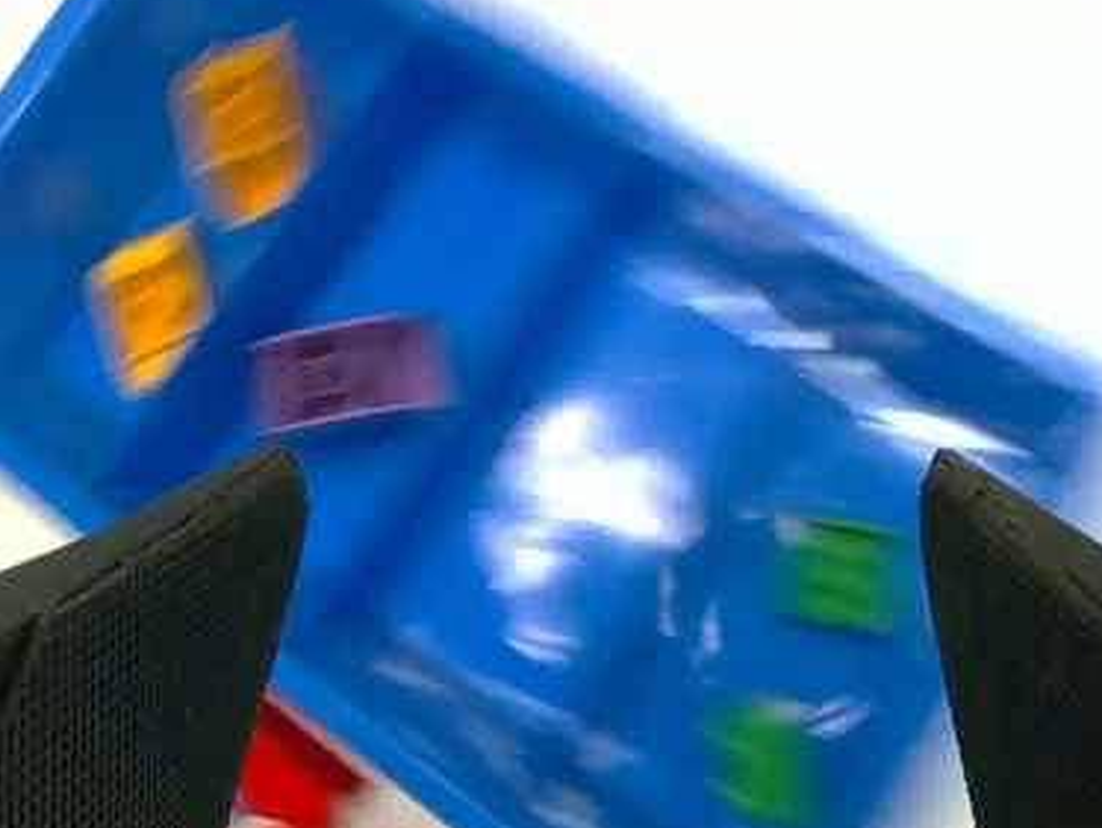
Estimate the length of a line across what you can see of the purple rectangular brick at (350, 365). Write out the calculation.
Real size ~ 3.1 cm
Edge pixels: (343, 322), (359, 418)
Size in pixels = sqrt((359 - 343)**2 + (418 - 322)**2) = 97 px
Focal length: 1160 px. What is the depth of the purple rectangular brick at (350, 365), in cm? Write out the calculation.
Depth = focal length * real size / size in pixels = 1160 * 3.1 / 97 = 37.1 cm
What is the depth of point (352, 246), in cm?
40.2
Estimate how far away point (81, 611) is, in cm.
9.3
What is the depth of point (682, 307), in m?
0.40
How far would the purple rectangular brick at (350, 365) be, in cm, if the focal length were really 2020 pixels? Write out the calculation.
Depth = focal length * real size / size in pixels = 2020 * 3.1 / 97 = 64.6 cm
